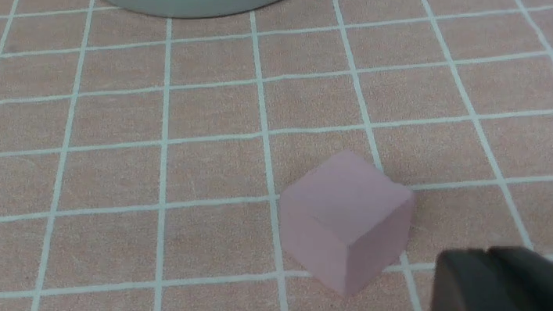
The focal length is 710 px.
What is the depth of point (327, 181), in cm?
26.0
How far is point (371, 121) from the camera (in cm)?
33.4
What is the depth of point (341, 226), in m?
0.24
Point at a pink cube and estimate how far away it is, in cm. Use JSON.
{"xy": [346, 209], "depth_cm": 25.0}
